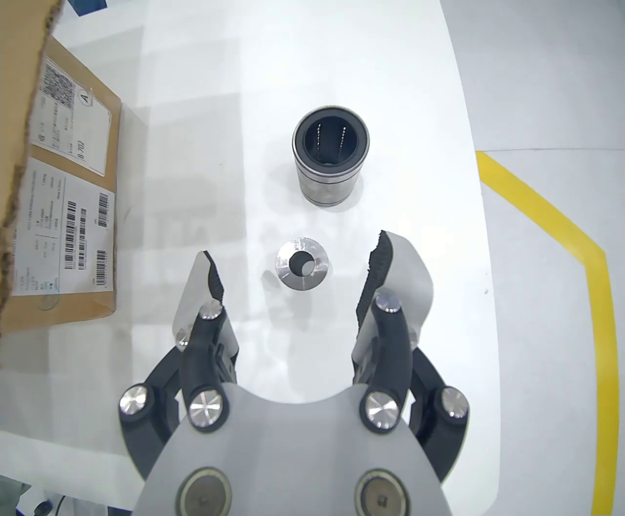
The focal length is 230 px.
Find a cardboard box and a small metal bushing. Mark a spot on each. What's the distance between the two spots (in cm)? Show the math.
Cardboard box: pixel (59, 160), depth ≈ 17.6 cm
Small metal bushing: pixel (330, 139), depth ≈ 17.7 cm
Gap across the image ≈ 22.0 cm
Depth gap = 17.7 − 17.6 = 0.1 cm
Straight-line distance = √(gap across the image² + depth gap²) = √(22.0² + 0.1²) = 22.0 cm
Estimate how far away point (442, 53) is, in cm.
22.0
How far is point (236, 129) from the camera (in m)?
0.23
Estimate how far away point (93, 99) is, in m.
0.21
